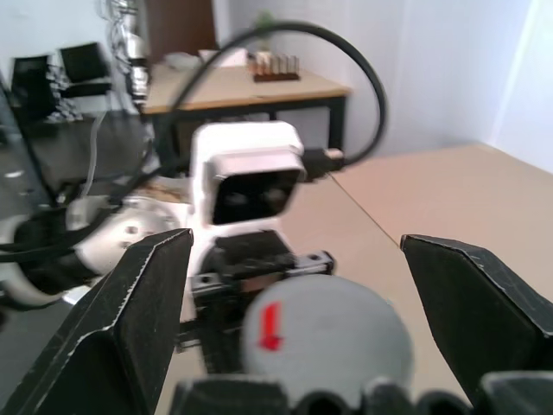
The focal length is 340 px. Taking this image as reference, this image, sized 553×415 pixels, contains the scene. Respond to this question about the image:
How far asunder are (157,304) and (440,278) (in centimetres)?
6.7

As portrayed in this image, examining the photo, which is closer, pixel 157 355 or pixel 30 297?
pixel 157 355

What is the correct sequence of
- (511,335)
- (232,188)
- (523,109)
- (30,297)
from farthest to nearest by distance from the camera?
(523,109), (30,297), (232,188), (511,335)

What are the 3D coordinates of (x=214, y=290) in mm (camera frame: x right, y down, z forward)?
(-26, 36, 149)

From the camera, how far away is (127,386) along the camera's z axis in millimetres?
63

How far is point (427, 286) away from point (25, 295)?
26.4 centimetres

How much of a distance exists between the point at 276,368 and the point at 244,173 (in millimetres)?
78

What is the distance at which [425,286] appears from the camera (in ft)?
0.30

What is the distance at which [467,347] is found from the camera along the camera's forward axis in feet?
0.24

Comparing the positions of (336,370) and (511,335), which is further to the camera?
(336,370)

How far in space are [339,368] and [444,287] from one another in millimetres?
33

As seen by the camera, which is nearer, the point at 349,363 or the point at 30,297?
the point at 349,363

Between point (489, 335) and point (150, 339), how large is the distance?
6.8 cm

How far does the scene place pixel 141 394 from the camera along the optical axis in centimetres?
6.4

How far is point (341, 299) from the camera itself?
0.326 feet

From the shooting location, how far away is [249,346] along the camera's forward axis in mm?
91

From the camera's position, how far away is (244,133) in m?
0.15

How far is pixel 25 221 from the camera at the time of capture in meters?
0.24

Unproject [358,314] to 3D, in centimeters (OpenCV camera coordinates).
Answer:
(2.4, 3.0, 9.6)

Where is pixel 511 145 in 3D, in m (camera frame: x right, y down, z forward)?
(0.509, -0.133, 0.732)

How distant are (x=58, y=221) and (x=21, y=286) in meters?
0.05

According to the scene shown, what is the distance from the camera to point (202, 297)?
14.8 cm

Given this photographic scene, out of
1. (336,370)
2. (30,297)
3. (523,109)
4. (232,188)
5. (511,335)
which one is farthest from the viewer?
(523,109)
